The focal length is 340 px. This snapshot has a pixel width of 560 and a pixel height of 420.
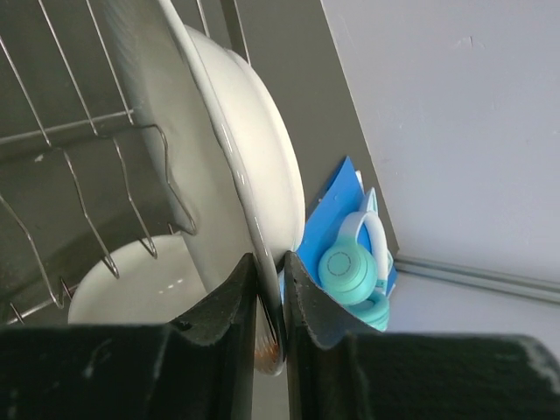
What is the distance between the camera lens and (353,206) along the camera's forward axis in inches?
21.61

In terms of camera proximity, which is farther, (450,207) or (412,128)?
(450,207)

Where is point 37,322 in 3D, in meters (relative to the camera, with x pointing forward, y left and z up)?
(0.253, 0.181, -0.082)

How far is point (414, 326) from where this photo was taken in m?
0.631

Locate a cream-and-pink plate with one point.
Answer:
[255,141]

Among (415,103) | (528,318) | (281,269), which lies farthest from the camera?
(528,318)

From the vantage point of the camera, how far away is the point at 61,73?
250 mm

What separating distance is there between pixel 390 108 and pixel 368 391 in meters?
0.539

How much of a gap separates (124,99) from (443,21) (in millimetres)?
367

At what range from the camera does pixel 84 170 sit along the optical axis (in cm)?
26.7

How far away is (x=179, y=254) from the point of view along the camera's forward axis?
0.271 meters

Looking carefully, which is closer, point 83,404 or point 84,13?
point 83,404

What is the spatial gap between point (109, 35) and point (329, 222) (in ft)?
1.143

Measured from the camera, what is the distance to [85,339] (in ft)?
0.108

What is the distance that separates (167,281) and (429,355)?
267 mm

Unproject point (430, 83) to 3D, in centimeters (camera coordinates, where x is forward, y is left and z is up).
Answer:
(45.8, -20.3, 17.4)

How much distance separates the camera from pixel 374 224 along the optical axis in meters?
0.570

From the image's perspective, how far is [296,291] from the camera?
0.098m
